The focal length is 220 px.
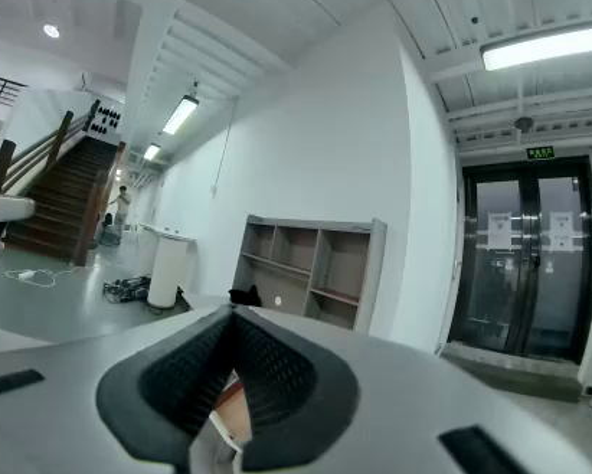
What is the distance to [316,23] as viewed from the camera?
128.2 centimetres

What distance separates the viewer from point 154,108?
2620mm

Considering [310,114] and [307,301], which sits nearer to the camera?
[307,301]

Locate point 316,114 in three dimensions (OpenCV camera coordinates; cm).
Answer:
(17.0, -81.9, 136.1)

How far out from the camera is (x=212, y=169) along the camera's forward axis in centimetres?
243.1

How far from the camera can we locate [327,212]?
120.5cm

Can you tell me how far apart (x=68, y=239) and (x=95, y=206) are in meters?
0.724

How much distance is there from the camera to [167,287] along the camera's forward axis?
1.941 metres

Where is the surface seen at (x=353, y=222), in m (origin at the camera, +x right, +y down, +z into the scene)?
(0.276, -0.065, 1.063)

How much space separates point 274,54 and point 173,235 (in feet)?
6.371

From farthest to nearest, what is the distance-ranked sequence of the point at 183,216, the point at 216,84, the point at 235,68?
the point at 183,216 → the point at 216,84 → the point at 235,68

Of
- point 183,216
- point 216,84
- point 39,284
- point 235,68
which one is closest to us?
point 39,284

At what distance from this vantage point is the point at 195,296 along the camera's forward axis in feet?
4.192

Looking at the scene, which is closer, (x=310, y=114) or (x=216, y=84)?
(x=310, y=114)

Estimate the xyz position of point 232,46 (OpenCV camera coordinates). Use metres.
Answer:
(-0.508, -1.826, 1.552)

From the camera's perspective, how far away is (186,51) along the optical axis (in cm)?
154.6

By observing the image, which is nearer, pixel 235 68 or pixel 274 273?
pixel 274 273

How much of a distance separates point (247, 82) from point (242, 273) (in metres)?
2.124

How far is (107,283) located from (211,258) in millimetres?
1336

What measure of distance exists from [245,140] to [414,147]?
5.168 ft

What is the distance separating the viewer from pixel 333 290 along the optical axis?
107.5 cm

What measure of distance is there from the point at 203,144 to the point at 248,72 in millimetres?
1373

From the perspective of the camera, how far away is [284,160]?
4.992ft
